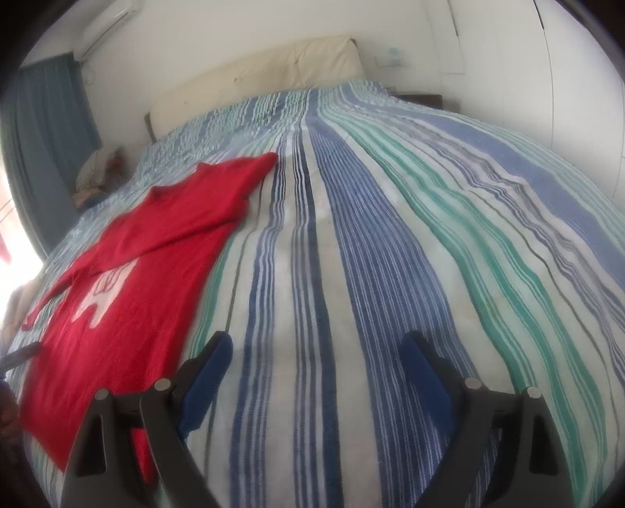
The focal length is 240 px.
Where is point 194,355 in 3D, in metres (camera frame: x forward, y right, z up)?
(0.119, -0.069, -0.050)

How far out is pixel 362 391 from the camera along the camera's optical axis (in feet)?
0.288

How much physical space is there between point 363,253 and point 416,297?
4.8 centimetres

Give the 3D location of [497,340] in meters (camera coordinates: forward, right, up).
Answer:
(0.084, 0.084, -0.033)

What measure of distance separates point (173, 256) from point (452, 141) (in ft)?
1.180

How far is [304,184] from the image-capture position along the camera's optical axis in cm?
25.0

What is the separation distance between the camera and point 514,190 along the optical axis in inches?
6.08

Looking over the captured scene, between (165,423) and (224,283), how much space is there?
11.9 centimetres

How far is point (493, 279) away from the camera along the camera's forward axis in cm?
10.8

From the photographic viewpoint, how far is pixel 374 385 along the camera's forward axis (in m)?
0.089

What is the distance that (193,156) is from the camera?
847mm

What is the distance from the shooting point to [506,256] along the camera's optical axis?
0.376 feet

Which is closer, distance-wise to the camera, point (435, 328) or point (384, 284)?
point (435, 328)

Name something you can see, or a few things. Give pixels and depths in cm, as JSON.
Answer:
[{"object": "headboard", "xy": [254, 74], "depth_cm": 114.2}, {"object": "striped bed", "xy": [391, 235], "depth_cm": 15.7}]

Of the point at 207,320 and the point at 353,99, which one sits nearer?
the point at 207,320

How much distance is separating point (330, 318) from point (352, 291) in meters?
0.020

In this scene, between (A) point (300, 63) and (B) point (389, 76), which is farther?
(B) point (389, 76)

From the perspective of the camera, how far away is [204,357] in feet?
0.277
